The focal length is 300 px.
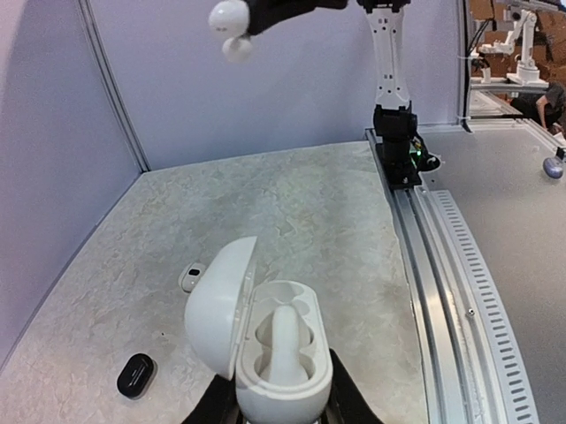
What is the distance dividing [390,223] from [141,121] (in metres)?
0.802

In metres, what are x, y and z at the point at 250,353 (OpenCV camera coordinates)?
(-0.008, 0.037, 0.071)

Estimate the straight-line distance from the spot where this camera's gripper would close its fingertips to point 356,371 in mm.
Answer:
266

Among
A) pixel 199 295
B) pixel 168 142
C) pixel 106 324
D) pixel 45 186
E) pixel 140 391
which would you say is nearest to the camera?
pixel 199 295

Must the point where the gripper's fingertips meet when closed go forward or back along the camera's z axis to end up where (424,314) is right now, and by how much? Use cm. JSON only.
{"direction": "forward", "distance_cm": 25.1}

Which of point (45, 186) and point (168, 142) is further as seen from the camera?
point (168, 142)

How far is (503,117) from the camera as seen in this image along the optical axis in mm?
747

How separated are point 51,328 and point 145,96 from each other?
69.4cm

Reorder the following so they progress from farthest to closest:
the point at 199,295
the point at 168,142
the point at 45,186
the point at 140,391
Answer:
the point at 168,142
the point at 45,186
the point at 140,391
the point at 199,295

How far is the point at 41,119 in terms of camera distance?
0.549 metres

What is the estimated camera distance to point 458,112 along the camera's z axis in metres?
0.732

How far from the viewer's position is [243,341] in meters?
0.074

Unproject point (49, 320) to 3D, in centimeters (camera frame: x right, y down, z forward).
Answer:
(-45.7, 22.3, 44.7)

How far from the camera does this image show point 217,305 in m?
0.067

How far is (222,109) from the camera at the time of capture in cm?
82.5

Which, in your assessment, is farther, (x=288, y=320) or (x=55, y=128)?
(x=55, y=128)

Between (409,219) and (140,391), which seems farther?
(409,219)

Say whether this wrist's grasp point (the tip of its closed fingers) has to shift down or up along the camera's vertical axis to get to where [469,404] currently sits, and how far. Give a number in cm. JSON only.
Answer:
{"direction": "down", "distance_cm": 15.8}

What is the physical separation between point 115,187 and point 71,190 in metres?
0.179

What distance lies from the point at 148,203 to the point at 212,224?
0.251 meters

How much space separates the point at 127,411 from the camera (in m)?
0.297

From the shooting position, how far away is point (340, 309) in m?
0.380

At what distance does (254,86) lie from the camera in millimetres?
774

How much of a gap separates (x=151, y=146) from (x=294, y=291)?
3.160 ft

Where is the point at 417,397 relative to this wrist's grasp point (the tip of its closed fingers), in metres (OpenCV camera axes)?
(0.148, 0.152, 0.166)

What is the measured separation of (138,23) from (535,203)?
1063mm

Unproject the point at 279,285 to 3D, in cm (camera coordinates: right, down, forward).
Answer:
(-0.1, 2.6, 9.7)
